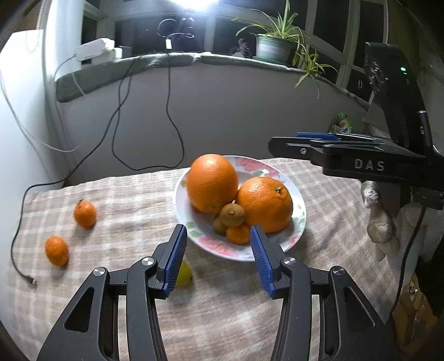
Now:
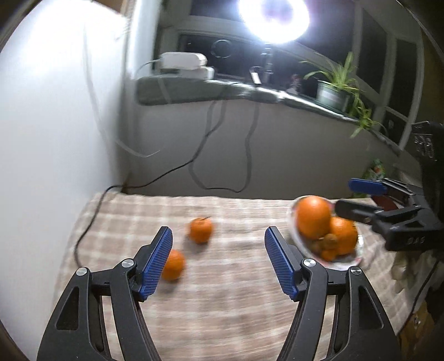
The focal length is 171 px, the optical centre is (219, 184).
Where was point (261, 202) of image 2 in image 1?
[162, 174]
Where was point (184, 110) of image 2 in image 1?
[99, 95]
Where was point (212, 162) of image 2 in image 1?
[139, 141]
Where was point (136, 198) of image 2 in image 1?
[50, 193]
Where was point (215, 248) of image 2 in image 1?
[98, 232]
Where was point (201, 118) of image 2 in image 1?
[116, 99]
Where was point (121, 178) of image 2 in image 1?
[58, 176]
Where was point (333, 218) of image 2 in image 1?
[247, 181]
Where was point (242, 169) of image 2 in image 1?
[172, 143]
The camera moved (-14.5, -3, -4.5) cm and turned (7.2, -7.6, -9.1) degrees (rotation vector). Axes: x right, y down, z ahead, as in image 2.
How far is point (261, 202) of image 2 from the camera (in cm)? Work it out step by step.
In image 1: (162, 174)
Lens distortion: small
Corrected for the turn = (162, 174) rotated by (-7.2, 7.6, 9.1) degrees = (187, 189)
Shift in x = 187 − 261 = -74 px
Pixels from centre = 187 − 219 = -32 px
Depth = (focal length × move right − pixels from centre × move ahead) ÷ shift = (171 × (-14.5) − (-32) × (-4.5)) ÷ (-74) = (-2479.5 − 144) ÷ (-74) = -2623.5 ÷ (-74) = 35.5 cm
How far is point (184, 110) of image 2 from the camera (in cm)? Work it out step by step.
In image 1: (99, 95)
Lens distortion: too large to triangulate
Depth by eye ≈ 45.6 cm
